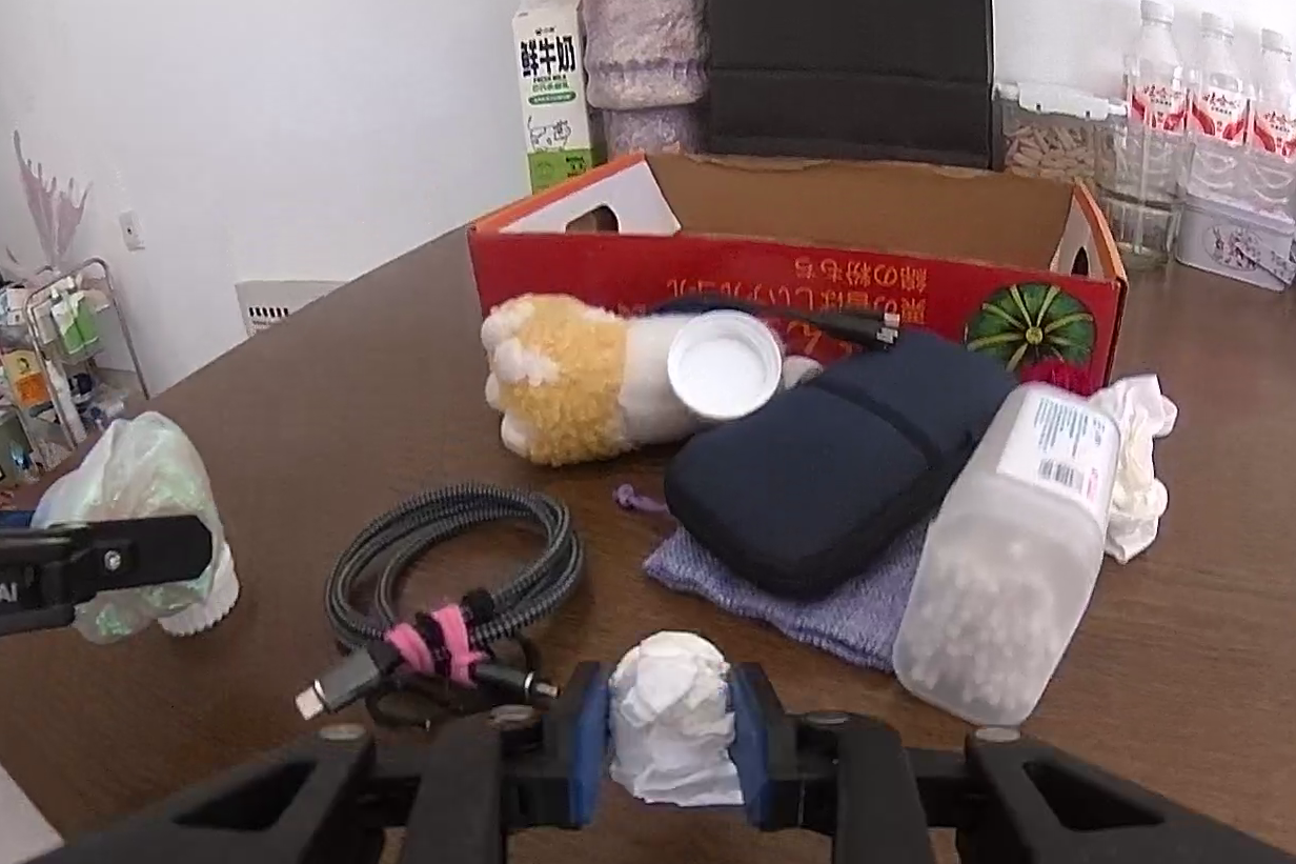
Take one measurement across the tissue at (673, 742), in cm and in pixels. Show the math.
Physical span ≈ 3.2 cm
Edges: (668, 631), (677, 804)
Span in the image = √((677 - 668)² + (804 - 631)²) = 173 px
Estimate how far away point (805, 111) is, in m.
0.639
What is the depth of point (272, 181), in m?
1.108
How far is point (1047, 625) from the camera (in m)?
0.171
